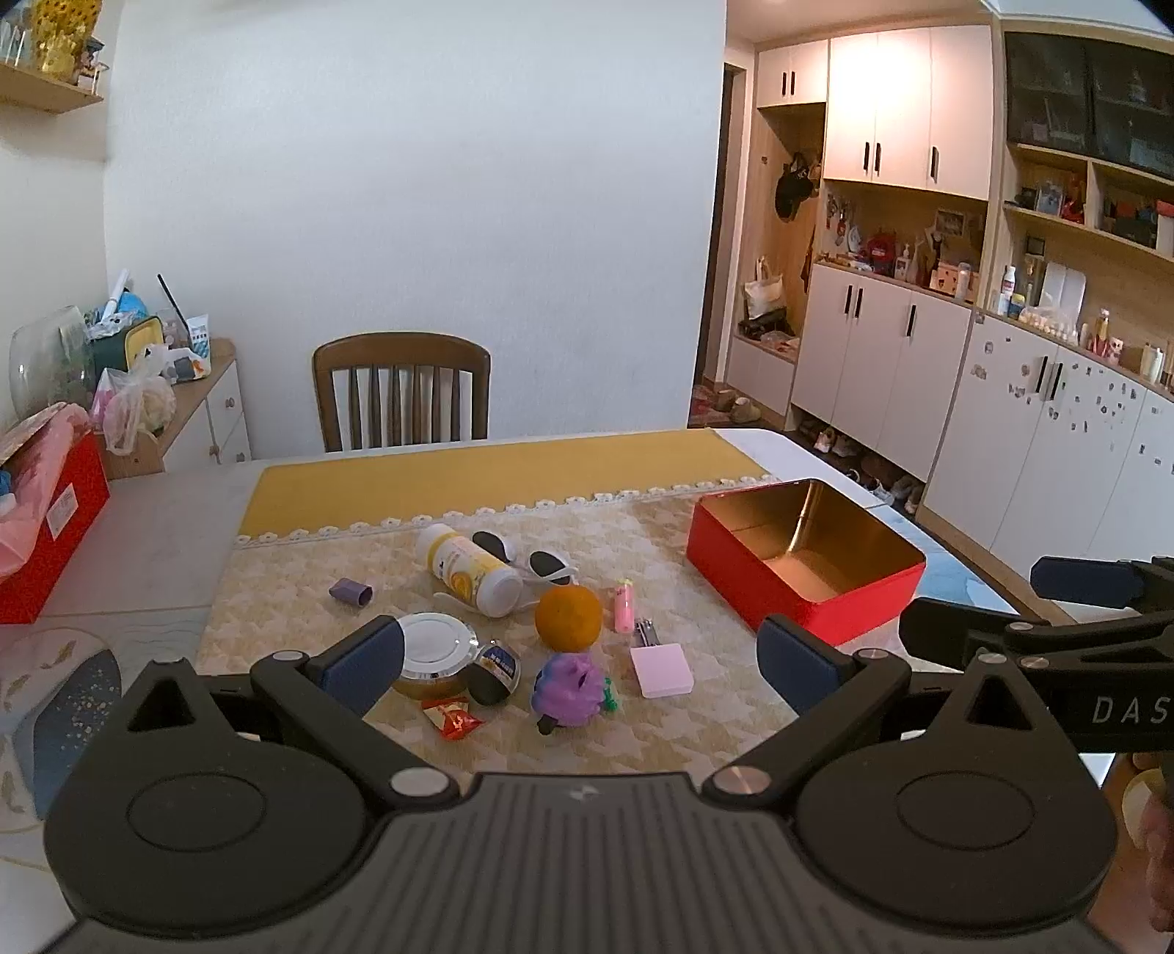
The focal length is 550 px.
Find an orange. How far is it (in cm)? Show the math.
Pixel: (569, 617)
Opposite edges: (534, 618), (602, 618)
Size in the image = 602 - 534 = 68 px
Physical size: about 5.1 cm
Depth = focal length * physical size / size in the image = 550 * 5.1 / 68 = 41.2 cm
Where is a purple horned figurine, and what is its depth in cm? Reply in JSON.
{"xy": [569, 687], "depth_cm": 33.6}
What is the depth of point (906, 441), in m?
2.13
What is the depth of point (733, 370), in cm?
326.9
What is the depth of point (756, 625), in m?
0.45
